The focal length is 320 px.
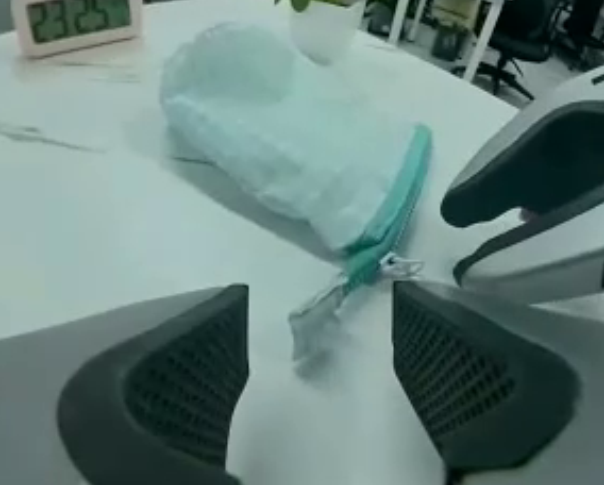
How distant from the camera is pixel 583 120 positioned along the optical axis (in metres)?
0.104

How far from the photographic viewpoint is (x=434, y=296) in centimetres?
8.7

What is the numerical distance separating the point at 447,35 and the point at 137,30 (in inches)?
112.25

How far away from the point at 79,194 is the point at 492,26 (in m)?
1.868

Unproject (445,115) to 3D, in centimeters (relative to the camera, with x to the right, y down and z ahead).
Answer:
(13.8, -11.3, 26.9)

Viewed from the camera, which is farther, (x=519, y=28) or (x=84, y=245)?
(x=519, y=28)

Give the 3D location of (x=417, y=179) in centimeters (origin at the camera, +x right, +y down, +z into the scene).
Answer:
(7.4, -3.7, 19.4)

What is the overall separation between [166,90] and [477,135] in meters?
0.259

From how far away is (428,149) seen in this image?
0.714 feet

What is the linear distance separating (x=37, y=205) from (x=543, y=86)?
3309mm

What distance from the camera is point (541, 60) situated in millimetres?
1579

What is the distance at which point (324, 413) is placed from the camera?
13.1cm

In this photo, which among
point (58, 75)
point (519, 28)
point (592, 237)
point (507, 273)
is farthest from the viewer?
point (519, 28)

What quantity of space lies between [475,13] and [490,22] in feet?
4.379

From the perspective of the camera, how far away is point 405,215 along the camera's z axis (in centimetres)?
17.5

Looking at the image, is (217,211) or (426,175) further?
(426,175)

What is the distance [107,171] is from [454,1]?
332.0cm

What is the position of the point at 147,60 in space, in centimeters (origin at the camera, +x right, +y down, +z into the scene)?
(-15.9, -17.0, 26.6)

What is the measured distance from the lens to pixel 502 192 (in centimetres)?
14.2

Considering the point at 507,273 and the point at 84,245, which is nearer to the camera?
the point at 507,273

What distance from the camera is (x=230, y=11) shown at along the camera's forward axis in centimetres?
37.3

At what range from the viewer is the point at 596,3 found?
85.96 inches

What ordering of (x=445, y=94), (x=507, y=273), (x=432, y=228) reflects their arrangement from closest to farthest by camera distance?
(x=507, y=273), (x=432, y=228), (x=445, y=94)
